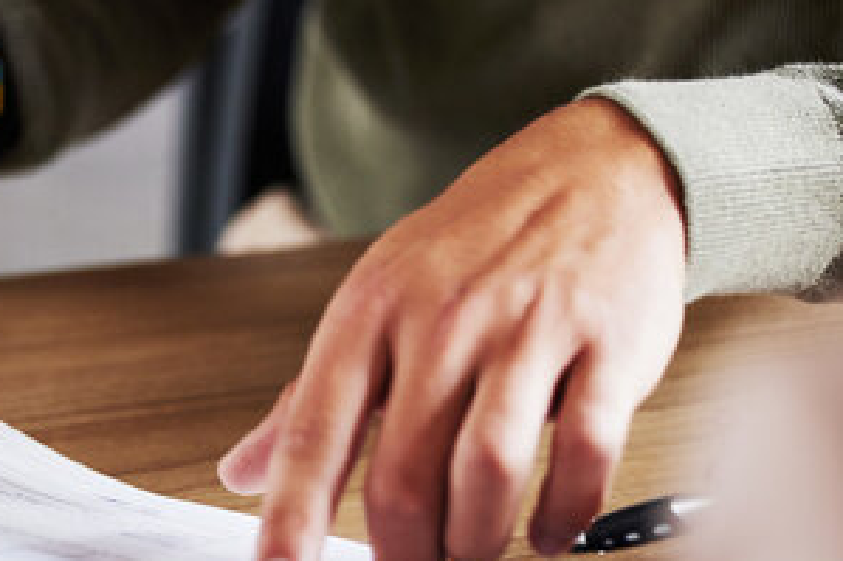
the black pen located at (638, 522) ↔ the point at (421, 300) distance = 5.9 inches
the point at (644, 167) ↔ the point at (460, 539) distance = 6.0 inches
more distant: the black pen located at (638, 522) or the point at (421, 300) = the black pen located at (638, 522)
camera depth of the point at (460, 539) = 24.7 inches
